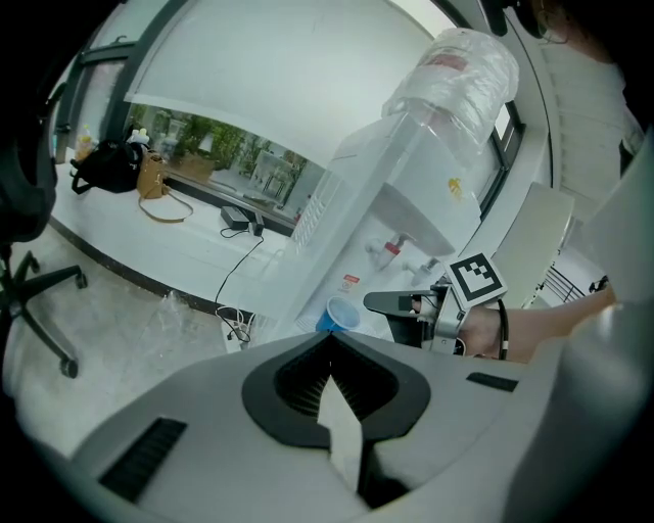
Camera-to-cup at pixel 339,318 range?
0.28 m.
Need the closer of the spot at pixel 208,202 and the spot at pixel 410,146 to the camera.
The spot at pixel 410,146.
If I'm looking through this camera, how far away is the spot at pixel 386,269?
0.30 m.
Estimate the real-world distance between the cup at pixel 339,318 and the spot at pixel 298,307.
0.08 m.
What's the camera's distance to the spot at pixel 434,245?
0.27 m.
